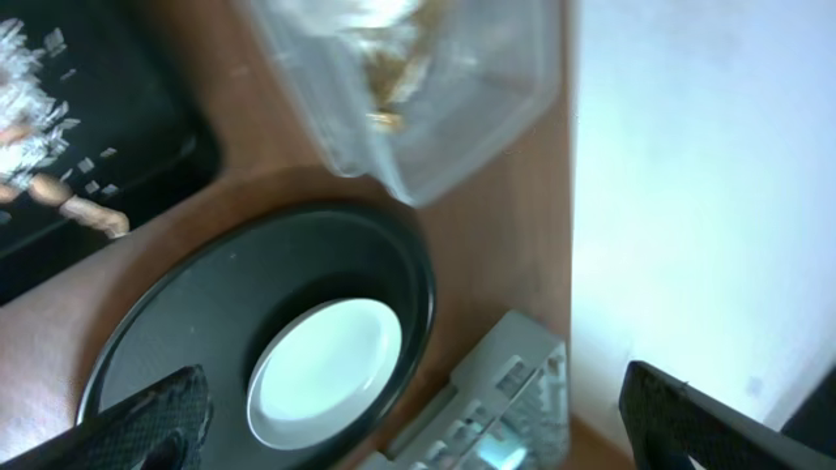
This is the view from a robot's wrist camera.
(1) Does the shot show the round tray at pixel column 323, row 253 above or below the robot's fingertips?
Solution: The round tray at pixel column 323, row 253 appears above the robot's fingertips in the shot.
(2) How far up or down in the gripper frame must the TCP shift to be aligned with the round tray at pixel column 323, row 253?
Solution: Shift 4.7 in down.
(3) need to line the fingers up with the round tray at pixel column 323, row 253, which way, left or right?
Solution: Left, no doubt.
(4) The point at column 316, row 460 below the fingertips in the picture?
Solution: Yes.
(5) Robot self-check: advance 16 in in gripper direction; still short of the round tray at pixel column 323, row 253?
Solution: No
